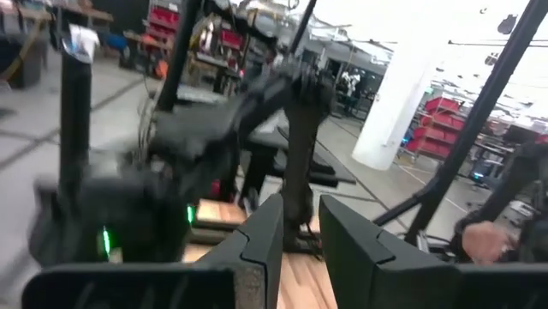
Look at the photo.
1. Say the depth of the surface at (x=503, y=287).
Roughly 0.036 m from the viewpoint.
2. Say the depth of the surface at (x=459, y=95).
Roughly 4.788 m from the viewpoint.
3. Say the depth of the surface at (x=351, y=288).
Roughly 0.070 m from the viewpoint.
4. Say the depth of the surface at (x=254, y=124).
Roughly 0.320 m from the viewpoint.
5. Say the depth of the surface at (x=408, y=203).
Roughly 0.698 m from the viewpoint.
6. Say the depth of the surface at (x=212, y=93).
Roughly 1.251 m from the viewpoint.
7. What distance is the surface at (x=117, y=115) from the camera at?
3.411 m.
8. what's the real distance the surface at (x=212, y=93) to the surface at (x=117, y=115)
Around 2.746 m.
